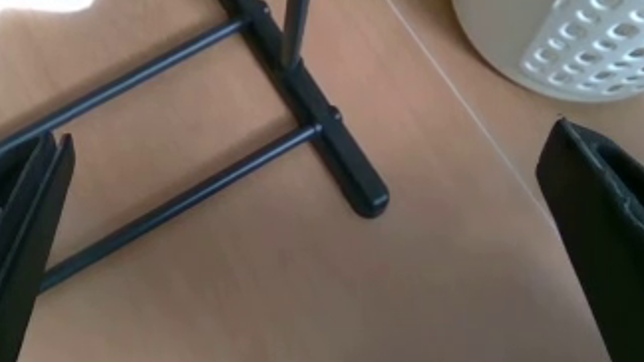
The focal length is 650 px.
**What depth does the camera see the spot at pixel (x=342, y=32) at? Answer in centimetres. Just the number.**
84.1

**Please tell me the depth of the spot at pixel (x=305, y=273) as seen from the camera. Answer in centimetres. Just the number.**
74.7

**Which lies at the greater depth: the spot at pixel (x=86, y=325) or the spot at pixel (x=322, y=64)?**
spot at pixel (x=322, y=64)

